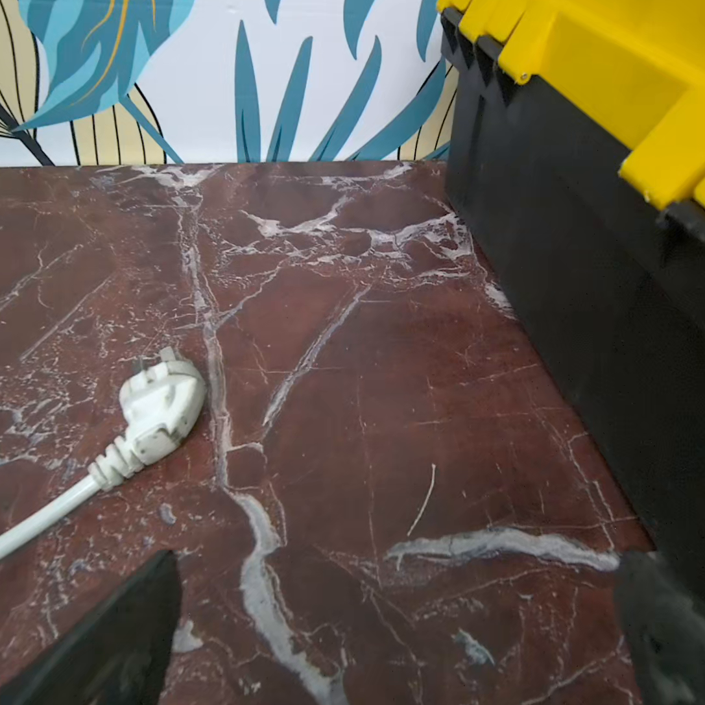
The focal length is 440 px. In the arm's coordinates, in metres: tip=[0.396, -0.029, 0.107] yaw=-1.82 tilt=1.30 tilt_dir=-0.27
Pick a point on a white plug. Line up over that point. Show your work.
White plug: pixel (166, 390)
Where the gripper would land: (378, 674)
Error right in the picture ≈ -0.100 m
Error up in the picture ≈ 0.087 m
Picture right, in the arm's axes = (cos(yaw), sin(yaw)) = (cos(-1.82), sin(-1.82)) = (-0.247, -0.969)
Picture up, in the arm's axes = (-sin(yaw), cos(yaw)) = (0.969, -0.247)
Move = error right · picture right + error up · picture up = -0.100 · (-0.247, -0.969) + 0.087 · (0.969, -0.247) = (0.109, 0.075) m
Target = tip + move = (0.396, -0.029) + (0.109, 0.075) = (0.505, 0.046) m
Length of the move = √(0.109² + 0.075²) = 0.132 m
Lined up before the move (within 0.02 m)? 0.132 ≥ 0.02, so no
